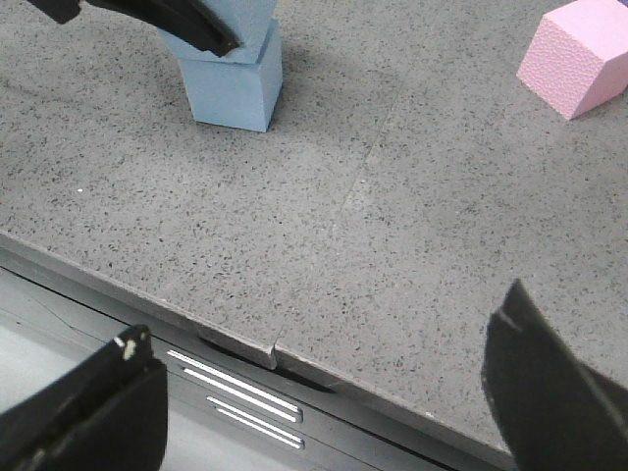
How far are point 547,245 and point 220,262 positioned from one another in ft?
0.725

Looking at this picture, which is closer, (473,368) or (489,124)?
(473,368)

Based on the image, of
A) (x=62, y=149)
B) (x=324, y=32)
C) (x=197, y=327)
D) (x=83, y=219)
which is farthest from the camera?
(x=324, y=32)

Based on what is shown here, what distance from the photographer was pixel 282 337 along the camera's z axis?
0.296 metres

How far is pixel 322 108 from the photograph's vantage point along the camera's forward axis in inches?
15.57

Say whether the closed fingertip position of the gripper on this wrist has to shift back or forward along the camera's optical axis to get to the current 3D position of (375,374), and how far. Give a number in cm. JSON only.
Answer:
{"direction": "forward", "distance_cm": 16.8}

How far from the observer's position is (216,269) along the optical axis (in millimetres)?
320

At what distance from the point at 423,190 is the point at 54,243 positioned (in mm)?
259

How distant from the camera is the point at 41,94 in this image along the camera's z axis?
40.0cm

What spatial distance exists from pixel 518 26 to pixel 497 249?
244 millimetres

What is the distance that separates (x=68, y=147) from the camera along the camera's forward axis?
37.1 cm

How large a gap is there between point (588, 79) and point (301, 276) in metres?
0.255

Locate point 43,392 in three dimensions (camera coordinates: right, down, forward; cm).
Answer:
(-4.6, 2.9, 8.4)

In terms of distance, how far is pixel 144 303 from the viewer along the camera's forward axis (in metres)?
0.319

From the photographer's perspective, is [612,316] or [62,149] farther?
[62,149]

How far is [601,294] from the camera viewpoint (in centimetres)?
31.2

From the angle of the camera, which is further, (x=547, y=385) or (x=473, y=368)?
(x=473, y=368)

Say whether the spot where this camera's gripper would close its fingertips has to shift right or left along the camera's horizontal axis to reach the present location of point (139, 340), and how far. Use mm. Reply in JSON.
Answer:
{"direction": "left", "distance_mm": 40}

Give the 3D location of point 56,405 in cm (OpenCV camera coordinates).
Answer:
(-4.1, 3.0, 7.9)

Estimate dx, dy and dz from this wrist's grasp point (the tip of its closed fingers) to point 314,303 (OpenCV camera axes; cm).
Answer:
(-0.1, 1.9, 19.1)

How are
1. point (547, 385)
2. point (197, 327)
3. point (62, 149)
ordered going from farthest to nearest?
1. point (62, 149)
2. point (197, 327)
3. point (547, 385)

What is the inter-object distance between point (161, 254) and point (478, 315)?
0.209 meters

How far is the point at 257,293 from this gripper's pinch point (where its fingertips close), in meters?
0.198

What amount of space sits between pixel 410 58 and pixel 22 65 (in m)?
0.336

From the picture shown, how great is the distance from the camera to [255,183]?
355mm

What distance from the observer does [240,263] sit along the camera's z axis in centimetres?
32.2

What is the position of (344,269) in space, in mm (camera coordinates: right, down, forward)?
(22, 30, 320)
